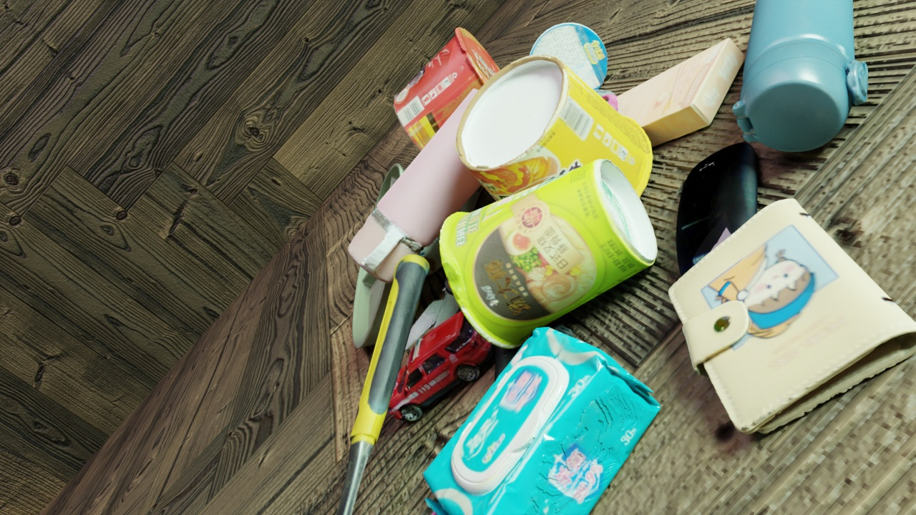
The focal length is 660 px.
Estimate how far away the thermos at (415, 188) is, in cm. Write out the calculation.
Opposite edges: (477, 93), (347, 249)
Actual size across the line of sight ≈ 19.3 cm
Apparent size = √((477 − 347)² + (249 − 93)²) = 203 px
Distance = focal length × actual size / apparent size = 660 × 19.3 / 203 = 62.7 cm
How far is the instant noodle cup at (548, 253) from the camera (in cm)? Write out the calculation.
Opposite edges: (456, 301), (636, 191)
Actual size across the line of sight ≈ 15.0 cm
Apparent size = √((636 − 456)² + (301 − 191)²) = 211 px
Distance = focal length × actual size / apparent size = 660 × 15.0 / 211 = 46.9 cm
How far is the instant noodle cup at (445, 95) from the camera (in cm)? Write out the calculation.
Opposite edges: (482, 45), (402, 125)
Actual size across the line of sight ≈ 12.9 cm
Apparent size = √((482 − 402)² + (125 − 45)²) = 113 px
Distance = focal length × actual size / apparent size = 660 × 12.9 / 113 = 75.3 cm
